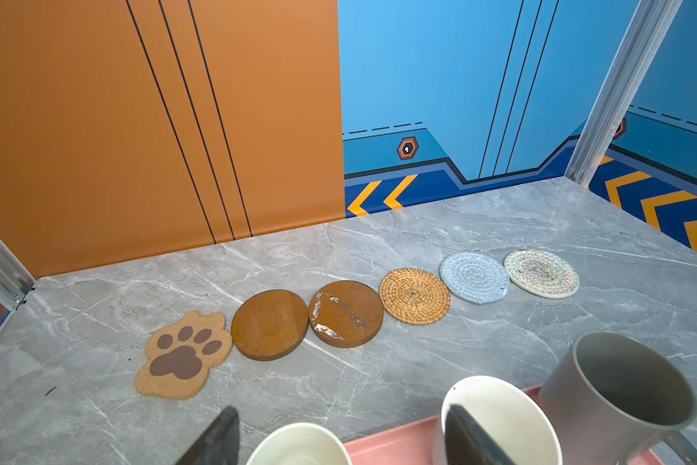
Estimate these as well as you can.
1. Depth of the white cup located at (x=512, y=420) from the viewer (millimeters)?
255mm.
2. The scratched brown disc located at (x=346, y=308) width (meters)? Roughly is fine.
0.11m.
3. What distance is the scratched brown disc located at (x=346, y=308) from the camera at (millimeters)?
438mm.
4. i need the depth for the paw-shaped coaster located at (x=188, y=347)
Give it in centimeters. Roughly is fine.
41cm.
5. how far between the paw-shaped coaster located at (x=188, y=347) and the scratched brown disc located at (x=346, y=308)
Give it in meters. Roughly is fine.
0.22m.
